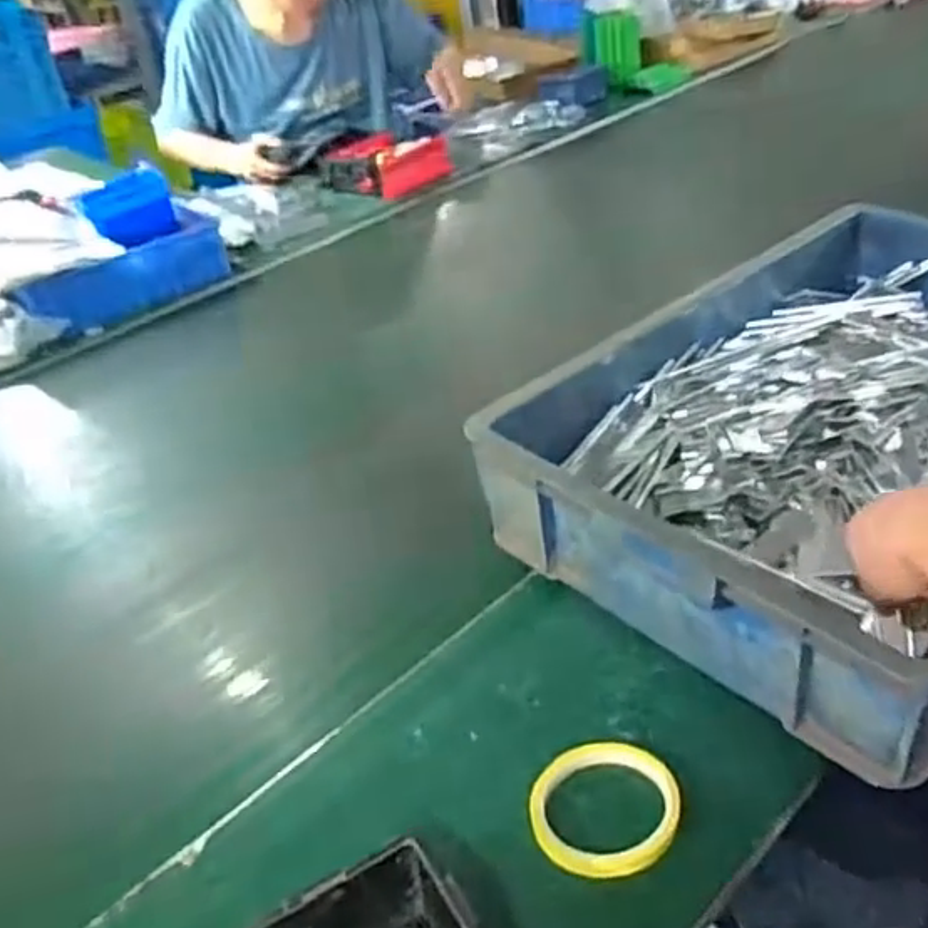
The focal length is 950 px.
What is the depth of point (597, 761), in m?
0.606
